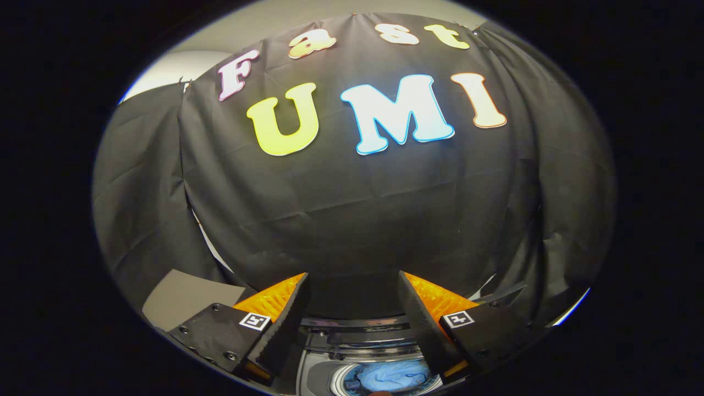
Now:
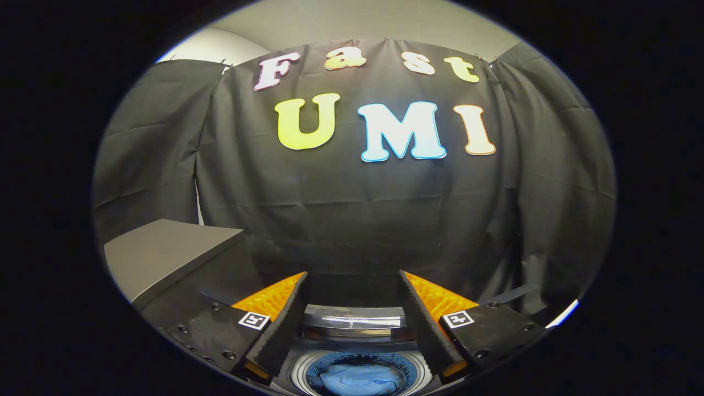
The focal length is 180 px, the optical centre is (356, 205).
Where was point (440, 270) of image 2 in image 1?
[462, 256]
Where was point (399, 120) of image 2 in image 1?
[392, 99]
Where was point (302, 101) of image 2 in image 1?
[275, 100]
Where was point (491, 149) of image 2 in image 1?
[502, 120]
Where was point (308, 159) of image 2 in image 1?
[298, 163]
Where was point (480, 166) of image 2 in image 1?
[493, 141]
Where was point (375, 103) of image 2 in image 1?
[359, 85]
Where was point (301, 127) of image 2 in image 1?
[281, 129]
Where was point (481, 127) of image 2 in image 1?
[486, 96]
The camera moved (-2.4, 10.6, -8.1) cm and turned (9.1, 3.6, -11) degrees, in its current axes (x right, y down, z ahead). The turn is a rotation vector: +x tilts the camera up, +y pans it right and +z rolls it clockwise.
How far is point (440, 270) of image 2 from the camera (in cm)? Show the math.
In image 1: (462, 256)
Lens distortion: too large to triangulate
Depth by eye ≈ 73.7 cm
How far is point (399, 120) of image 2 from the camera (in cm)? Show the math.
In image 1: (392, 99)
Lens distortion: too large to triangulate
Depth by eye ≈ 67.6 cm
